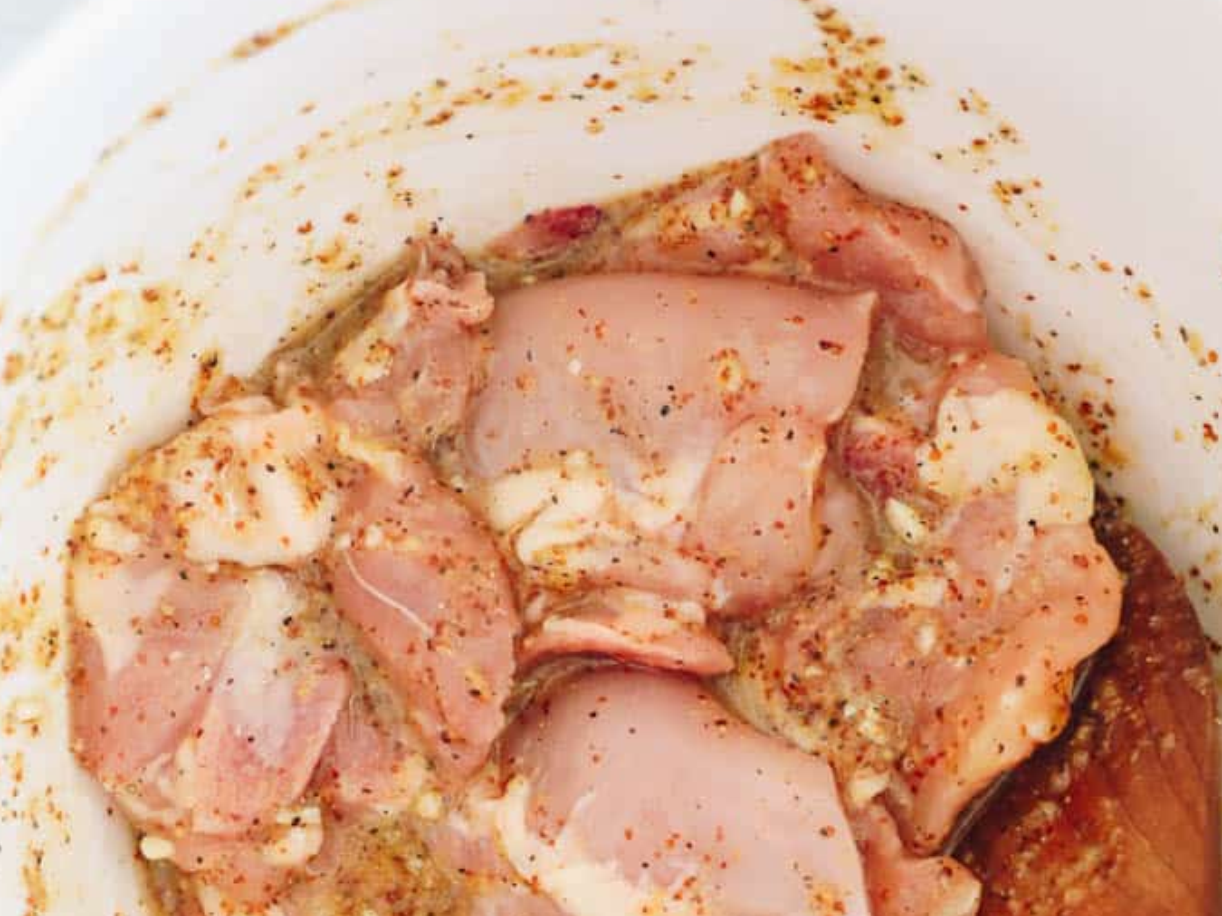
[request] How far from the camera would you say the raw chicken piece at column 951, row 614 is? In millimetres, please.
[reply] 503 millimetres, roughly.
